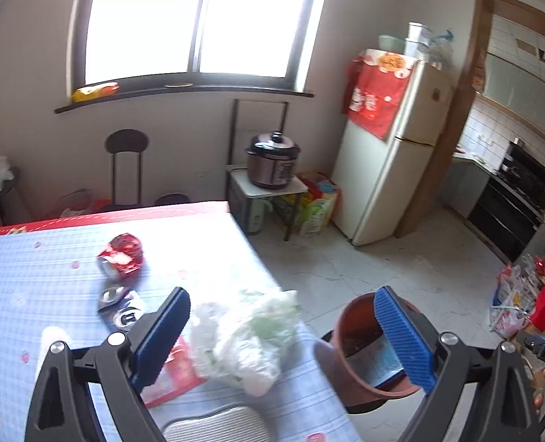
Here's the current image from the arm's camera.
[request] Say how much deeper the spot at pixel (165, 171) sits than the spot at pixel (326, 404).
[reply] Looks like 1.095m.
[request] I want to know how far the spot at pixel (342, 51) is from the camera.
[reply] It's roughly 1.298m from the lens.
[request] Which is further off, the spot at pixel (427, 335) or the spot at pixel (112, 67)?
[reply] My answer is the spot at pixel (112, 67).
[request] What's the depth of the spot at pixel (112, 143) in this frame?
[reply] Looks like 0.940m.
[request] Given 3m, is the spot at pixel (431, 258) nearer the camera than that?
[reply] Yes
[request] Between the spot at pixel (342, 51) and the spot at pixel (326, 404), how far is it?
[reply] My estimate is 1.809m.
